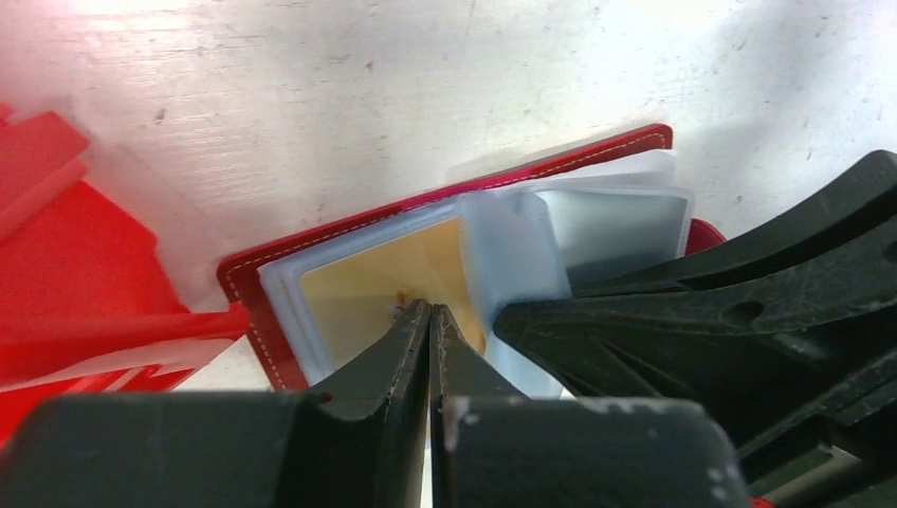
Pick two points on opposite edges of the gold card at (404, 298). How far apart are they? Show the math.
Physical size ≈ 5.2 cm
Opposite edges: (314, 317), (466, 286)
Apparent size = √((466 − 314)² + (317 − 286)²) = 155 px
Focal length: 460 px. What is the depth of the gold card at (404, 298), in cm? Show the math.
Depth = focal length × physical size / apparent size = 460 × 5.2 / 155 = 15.4 cm
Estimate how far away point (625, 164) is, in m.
0.159
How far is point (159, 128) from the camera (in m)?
0.115
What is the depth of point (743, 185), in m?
0.193
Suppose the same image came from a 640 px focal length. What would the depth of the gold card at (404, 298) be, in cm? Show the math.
Depth = focal length × physical size / apparent size = 640 × 5.2 / 155 = 21.5 cm
